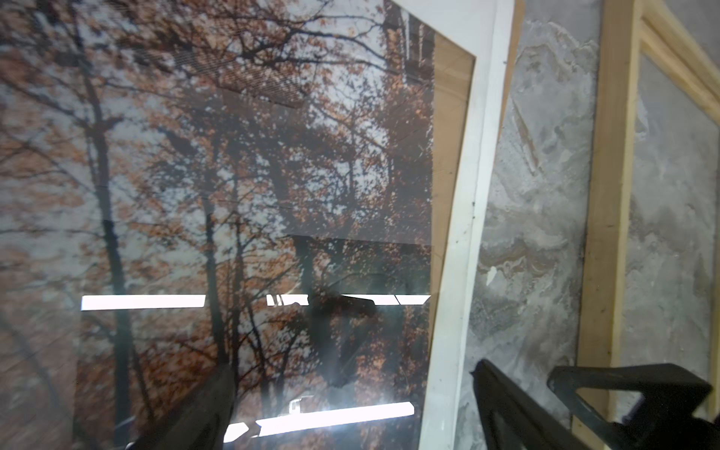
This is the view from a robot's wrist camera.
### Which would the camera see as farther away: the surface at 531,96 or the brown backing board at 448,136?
surface at 531,96

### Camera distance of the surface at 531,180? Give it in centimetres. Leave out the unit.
17.9

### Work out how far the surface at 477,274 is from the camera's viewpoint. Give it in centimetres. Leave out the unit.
15.8

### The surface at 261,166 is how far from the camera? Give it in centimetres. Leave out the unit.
10.4

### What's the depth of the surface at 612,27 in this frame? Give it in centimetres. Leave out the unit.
21.7

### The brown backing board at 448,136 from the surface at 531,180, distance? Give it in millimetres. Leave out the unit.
82

